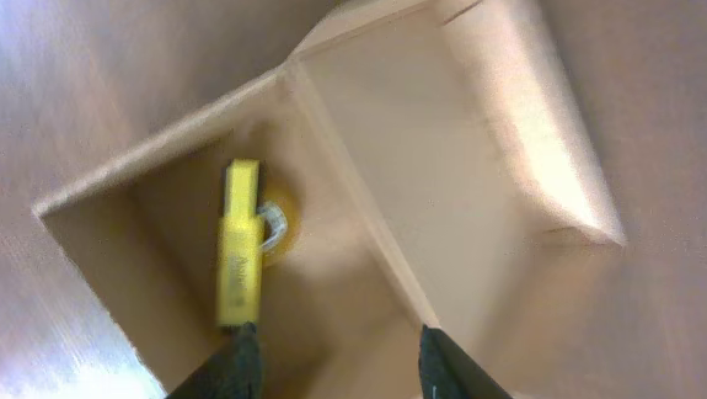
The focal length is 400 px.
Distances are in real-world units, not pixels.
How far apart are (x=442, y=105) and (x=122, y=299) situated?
0.206 meters

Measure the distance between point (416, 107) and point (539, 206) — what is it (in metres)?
0.128

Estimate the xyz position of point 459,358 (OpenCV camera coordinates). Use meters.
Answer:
(0.020, 0.030, 0.075)

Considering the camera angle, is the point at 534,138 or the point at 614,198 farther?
the point at 614,198

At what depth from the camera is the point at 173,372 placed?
212 millimetres

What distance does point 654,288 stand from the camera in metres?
0.344

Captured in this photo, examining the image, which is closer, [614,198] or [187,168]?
[187,168]

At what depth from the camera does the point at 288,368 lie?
1.009 ft

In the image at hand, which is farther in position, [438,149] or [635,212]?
[635,212]

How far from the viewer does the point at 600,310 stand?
34.0 cm

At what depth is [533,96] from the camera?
24.9 cm

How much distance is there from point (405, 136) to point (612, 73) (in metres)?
0.205

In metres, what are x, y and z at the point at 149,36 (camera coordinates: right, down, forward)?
(-0.135, -0.108, 0.259)

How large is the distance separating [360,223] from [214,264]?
111mm

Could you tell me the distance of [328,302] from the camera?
1.000 ft

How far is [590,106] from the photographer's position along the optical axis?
31.1cm

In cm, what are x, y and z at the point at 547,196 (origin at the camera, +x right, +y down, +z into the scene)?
(13.4, -0.2, 27.9)

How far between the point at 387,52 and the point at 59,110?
21.9cm

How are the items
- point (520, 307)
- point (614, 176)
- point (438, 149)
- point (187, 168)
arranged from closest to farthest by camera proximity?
point (438, 149)
point (520, 307)
point (187, 168)
point (614, 176)

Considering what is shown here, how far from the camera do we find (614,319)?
34.3 centimetres

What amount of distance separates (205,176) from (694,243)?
1.315ft

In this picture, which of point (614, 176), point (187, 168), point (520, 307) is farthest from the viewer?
point (614, 176)

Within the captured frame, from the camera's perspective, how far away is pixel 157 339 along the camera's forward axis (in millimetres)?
215
